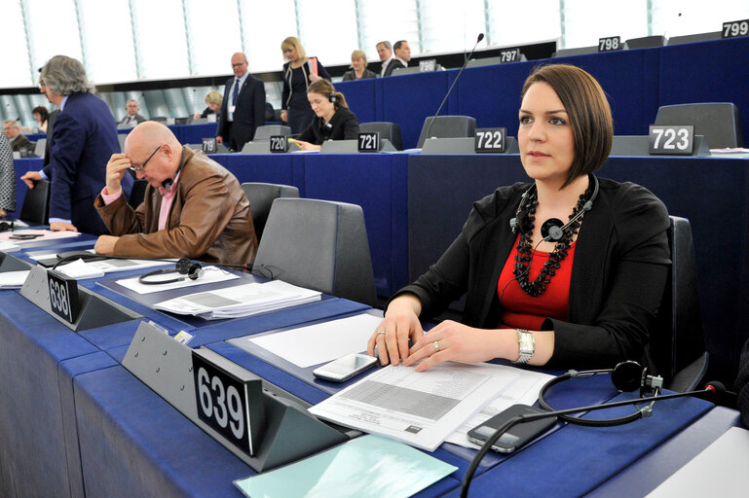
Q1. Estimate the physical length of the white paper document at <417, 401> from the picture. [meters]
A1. approximately 0.30 meters

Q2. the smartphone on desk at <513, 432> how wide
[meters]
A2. approximately 0.05 meters

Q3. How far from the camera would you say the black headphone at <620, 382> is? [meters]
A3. approximately 1.36 meters

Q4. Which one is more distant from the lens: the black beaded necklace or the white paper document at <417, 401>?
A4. the black beaded necklace

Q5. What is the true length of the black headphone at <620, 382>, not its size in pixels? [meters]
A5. approximately 0.18 meters

